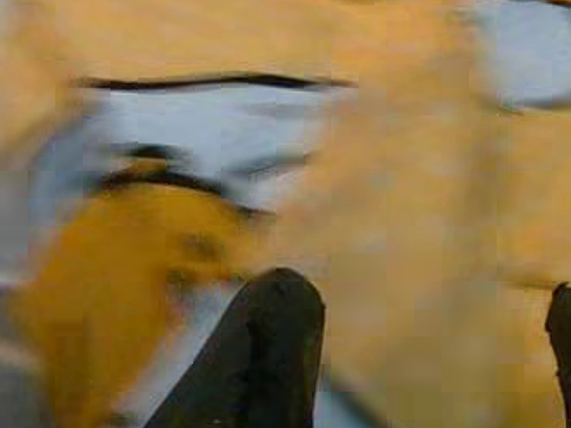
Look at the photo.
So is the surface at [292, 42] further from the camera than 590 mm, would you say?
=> no
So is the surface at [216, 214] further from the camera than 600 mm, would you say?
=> no
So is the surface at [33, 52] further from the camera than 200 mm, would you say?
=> yes
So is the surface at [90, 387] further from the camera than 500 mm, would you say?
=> no
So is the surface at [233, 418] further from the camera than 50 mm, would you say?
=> yes
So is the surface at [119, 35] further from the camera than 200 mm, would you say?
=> yes
